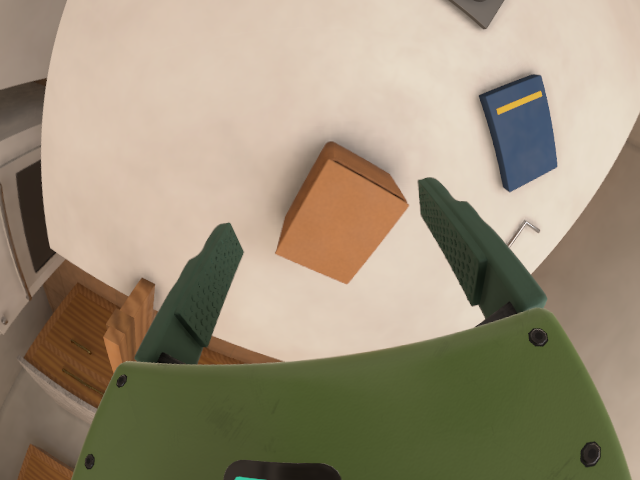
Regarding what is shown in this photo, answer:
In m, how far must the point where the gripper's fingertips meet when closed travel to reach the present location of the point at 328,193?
0.184

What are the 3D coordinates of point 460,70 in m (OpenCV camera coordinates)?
(0.212, -0.256, 0.316)

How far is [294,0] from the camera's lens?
0.271 metres

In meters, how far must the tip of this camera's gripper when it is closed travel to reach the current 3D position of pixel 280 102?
0.290

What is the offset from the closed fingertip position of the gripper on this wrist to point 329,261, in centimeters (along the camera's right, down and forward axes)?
(1.1, 4.2, 23.5)

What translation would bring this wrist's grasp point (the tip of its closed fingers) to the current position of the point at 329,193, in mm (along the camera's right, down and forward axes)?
(9, -44, 179)

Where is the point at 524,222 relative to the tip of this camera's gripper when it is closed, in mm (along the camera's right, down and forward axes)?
(419, -24, 302)

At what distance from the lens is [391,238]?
1.585 feet

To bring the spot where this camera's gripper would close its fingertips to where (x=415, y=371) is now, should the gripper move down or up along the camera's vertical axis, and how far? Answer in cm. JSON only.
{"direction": "down", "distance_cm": 3.4}

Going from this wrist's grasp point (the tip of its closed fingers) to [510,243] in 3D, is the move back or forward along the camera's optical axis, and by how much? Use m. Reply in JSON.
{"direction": "forward", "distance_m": 0.329}

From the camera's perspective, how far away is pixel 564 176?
39.1cm

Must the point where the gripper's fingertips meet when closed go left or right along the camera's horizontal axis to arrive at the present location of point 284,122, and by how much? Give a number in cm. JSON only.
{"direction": "left", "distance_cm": 5.5}

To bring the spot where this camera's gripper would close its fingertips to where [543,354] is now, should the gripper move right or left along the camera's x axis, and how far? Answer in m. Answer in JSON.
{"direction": "right", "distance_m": 0.037}

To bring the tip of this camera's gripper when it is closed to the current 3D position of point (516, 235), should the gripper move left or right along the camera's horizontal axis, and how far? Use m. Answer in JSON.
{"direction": "right", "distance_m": 0.408}

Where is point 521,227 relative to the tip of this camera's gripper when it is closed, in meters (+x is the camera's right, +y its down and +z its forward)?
(0.414, -0.014, 0.307)

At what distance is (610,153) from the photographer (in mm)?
343

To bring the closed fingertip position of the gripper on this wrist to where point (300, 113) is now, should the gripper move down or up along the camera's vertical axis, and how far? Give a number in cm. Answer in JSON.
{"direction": "up", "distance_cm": 17.3}

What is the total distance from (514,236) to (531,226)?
4.6 centimetres
